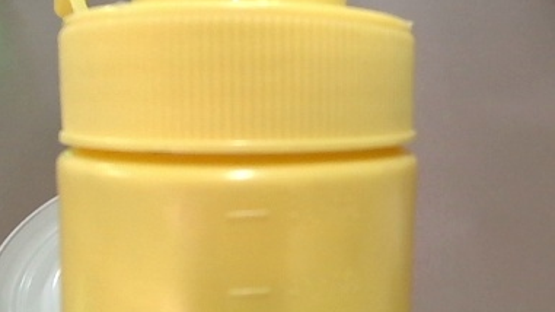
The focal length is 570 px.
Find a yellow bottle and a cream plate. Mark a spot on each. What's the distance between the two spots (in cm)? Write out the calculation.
Yellow bottle: at (236, 166), depth ≈ 7.5 cm
Cream plate: at (19, 299), depth ≈ 40.8 cm
Difference across the image ≈ 21.7 cm
Depth difference = 40.8 - 7.5 = 33.3 cm
Straight-line distance = √(difference across the image² + depth difference²) = √(21.7² + 33.3²) = 39.7 cm
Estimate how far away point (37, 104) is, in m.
0.648
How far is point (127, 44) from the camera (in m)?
0.077
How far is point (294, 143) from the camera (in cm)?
7.7
